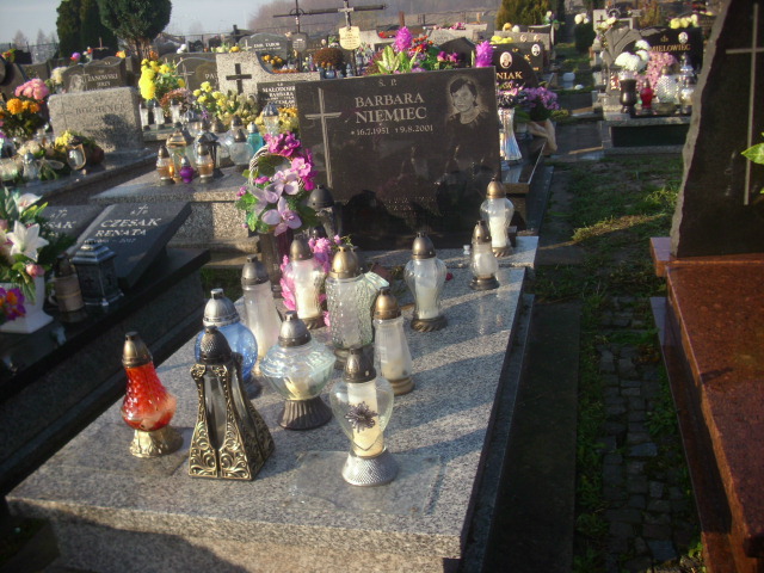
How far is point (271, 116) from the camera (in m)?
5.194
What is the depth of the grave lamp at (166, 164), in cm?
481.1
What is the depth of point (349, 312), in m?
2.223
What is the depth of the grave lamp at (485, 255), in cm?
257.8
